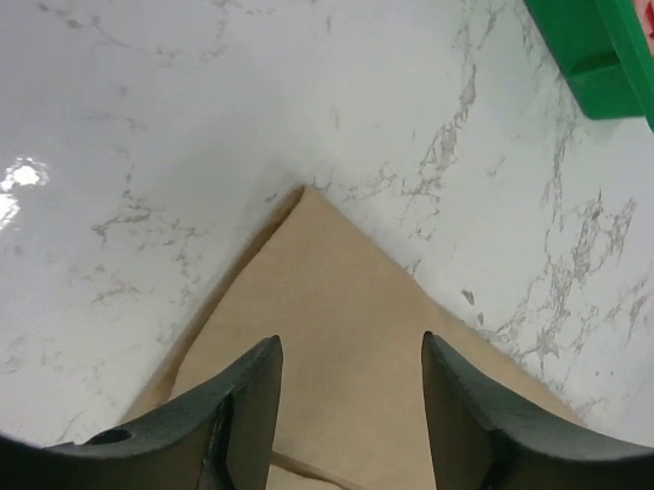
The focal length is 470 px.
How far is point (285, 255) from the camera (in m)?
0.241
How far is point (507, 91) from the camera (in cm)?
29.9
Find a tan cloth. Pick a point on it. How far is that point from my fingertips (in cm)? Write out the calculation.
Where the fingertips would meet: pixel (349, 349), depth ≈ 14.9 cm
Tan cloth: pixel (349, 315), depth ≈ 26.6 cm
Forward = object depth - fingertip depth = 26.6 - 14.9 = 11.7 cm
Right of the fingertips ≈ -0.1 cm
Down from the fingertips ≈ -0.5 cm
Straight-line distance = √(forward² + right² + down²) = √(11.7² + (-0.1)² + (-0.5)²) = 11.7 cm
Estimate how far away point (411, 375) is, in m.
0.295
